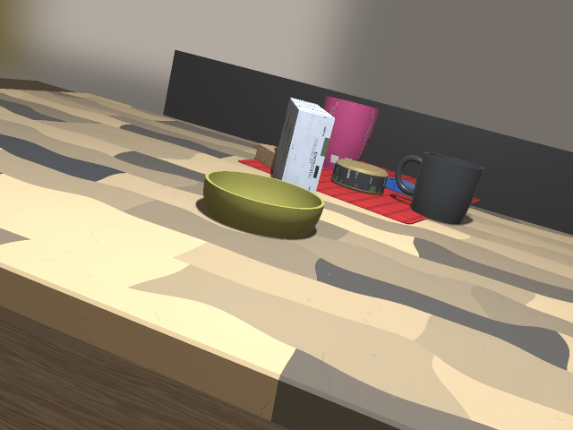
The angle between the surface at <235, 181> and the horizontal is 84 deg.
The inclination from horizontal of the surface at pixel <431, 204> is 83 deg.
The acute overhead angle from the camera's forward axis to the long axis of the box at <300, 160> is 6 deg.
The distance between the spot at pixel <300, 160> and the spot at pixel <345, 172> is 9.0 inches.
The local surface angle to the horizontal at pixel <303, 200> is 83 deg.
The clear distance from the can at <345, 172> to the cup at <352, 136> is 2.1 inches.
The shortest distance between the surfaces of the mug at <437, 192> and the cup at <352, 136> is 5.3 inches.
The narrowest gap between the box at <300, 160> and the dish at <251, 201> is 0.2 inches.
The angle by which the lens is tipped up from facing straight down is 75 deg.
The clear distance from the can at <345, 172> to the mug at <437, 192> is 0.6 inches.
